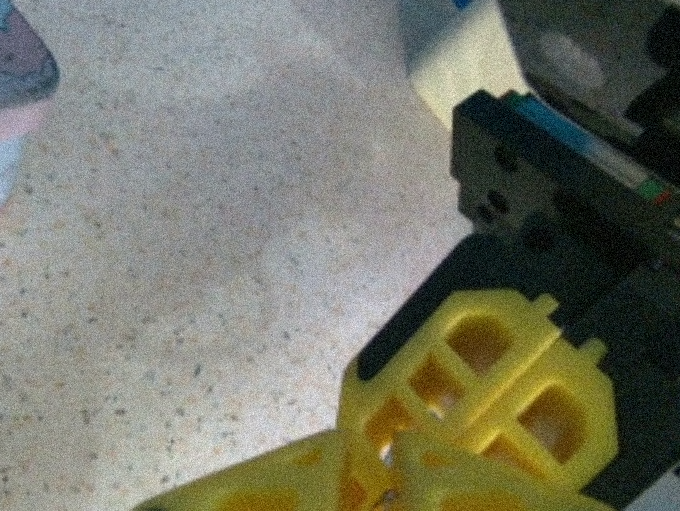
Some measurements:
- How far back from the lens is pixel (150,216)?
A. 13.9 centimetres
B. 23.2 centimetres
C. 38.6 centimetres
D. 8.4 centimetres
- B
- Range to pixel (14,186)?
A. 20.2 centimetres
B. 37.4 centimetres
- A
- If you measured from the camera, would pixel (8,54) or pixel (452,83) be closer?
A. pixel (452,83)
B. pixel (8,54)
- B
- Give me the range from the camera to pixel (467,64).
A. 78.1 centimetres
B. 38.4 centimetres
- B
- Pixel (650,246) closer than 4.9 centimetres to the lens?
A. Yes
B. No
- B
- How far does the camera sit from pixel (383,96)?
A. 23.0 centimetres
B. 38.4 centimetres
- B
